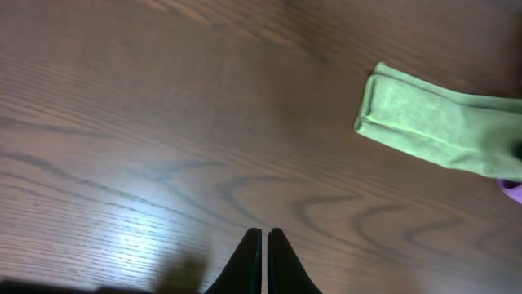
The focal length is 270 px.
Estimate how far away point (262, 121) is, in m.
0.38
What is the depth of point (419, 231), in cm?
43.1
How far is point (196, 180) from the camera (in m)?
0.37
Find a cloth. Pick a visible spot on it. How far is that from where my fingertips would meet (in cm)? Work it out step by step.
Where the fingertips would meet: pixel (260, 241), depth ≈ 9.5 cm
Cloth: pixel (457, 129), depth ≈ 44.1 cm
Forward = object depth − fingertip depth = 44.1 − 9.5 = 34.6 cm
Right of the fingertips ≈ 32.9 cm
Down from the fingertips ≈ -6.4 cm
Distance = √(forward² + right² + down²) = √(34.6² + 32.9² + (-6.4)²) = 48.2 cm
